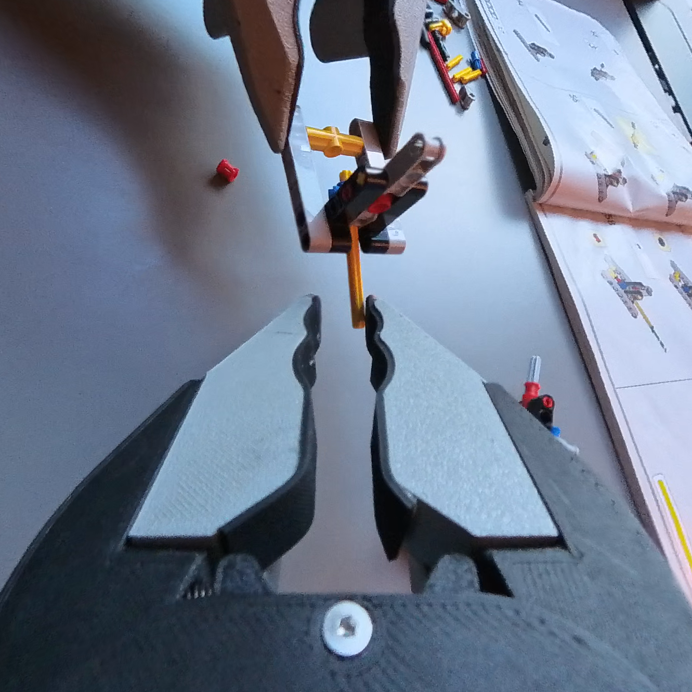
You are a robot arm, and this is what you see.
i need the depth for pixel (612, 433)
(in centimeters) Roughly is fine. -> 24 cm.
Can you tell how far pixel (103, 7) is from the camera? (in centimeters) Roughly is fine. -> 21 cm.
How long would a straight line from pixel (103, 7) to pixel (485, 121) be? (in centimeters) Roughly is fine. -> 24 cm.
How far away from the viewer does pixel (77, 481) sit? (in centimeters) Roughly is fine. -> 14 cm.
what is distance of pixel (326, 445) to the camera
(in centimeters) Roughly is fine. -> 17 cm.
How far into the scene is pixel (426, 381), counting from the camera? (in centimeters) Roughly is fine. -> 10 cm.
Pixel (485, 121) is how far from the camera? (in centimeters) Roughly is fine. -> 30 cm.
For the log: distance between pixel (612, 433) and pixel (426, 381)? (in centimeters) Roughly is fine. -> 20 cm.
